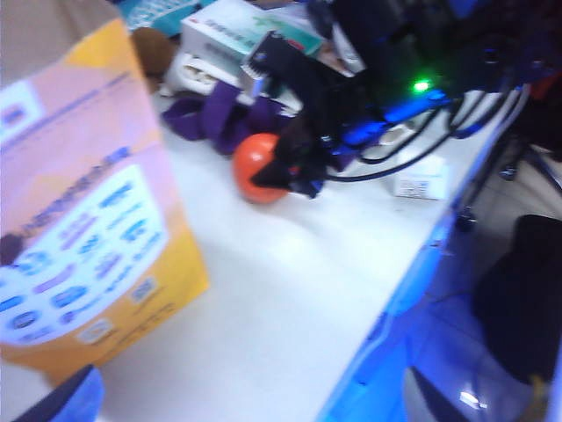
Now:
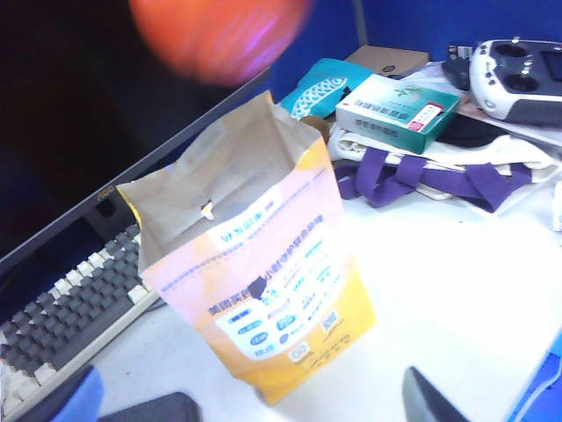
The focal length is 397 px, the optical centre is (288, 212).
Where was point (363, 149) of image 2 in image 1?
[212, 81]
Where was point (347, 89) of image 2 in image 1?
[199, 6]
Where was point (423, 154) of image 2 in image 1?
[278, 98]
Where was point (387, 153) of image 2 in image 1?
[239, 91]
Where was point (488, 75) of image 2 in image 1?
hidden
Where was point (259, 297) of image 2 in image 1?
[13, 264]
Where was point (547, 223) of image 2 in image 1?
[390, 187]
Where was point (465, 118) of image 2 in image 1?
[324, 67]
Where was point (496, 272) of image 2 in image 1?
[338, 232]
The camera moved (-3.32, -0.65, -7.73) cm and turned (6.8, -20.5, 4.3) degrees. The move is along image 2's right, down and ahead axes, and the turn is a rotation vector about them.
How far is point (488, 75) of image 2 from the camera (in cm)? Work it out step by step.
Match in image 1: hidden, so can't triangulate
Depth ≈ 58.3 cm
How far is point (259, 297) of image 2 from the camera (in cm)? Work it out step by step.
Match in image 1: (13, 264)
Lens distortion: small
Without the rotation = (13, 264) rotated by (-6.8, 20.5, -4.3) degrees = (189, 315)
Parallax in x = 189 - 259 = -70 px
Pixels from centre = 189 - 288 = -99 px
Depth = (focal length * move right - pixels from centre * move ahead) / parallax = (397 * (-3.32) - (-99) * (-7.73)) / (-70) = (-1318.04 - 765.27) / (-70) = -2083.31 / (-70) = 29.8 cm
